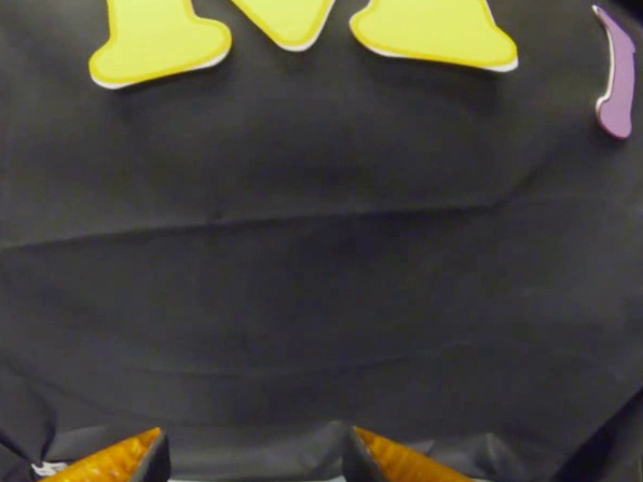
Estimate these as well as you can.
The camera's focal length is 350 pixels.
(1) Q: distance between the surface at (200, 150) and the surface at (284, 183)?
[1] 2 centimetres [2] 5 centimetres [3] 8 centimetres [4] 3 centimetres
Solution: 3
(2) between the surface at (358, 448) and the surface at (151, 191) which is further from camera
[1] the surface at (151, 191) [2] the surface at (358, 448)
Solution: 1
(3) Tell me the distance between the surface at (505, 193) and the surface at (151, 191).
[1] 133 centimetres [2] 70 centimetres [3] 251 centimetres [4] 37 centimetres
Solution: 4
(4) what is distance between the surface at (358, 448) and the surface at (247, 223)
[1] 42 centimetres [2] 26 centimetres [3] 109 centimetres [4] 68 centimetres
Solution: 2
(5) Determine whether the surface at (505, 193) is positioned farther from the camera than the surface at (200, 150).
[1] No [2] Yes
Solution: 2
(6) Which lies at a shorter distance from the camera: the surface at (411, 96) or the surface at (247, 223)?
[1] the surface at (411, 96) [2] the surface at (247, 223)
Solution: 1
(7) Checking: how far is the surface at (284, 183) from my camera right now?
[1] 52 centimetres [2] 19 centimetres [3] 32 centimetres
Solution: 3
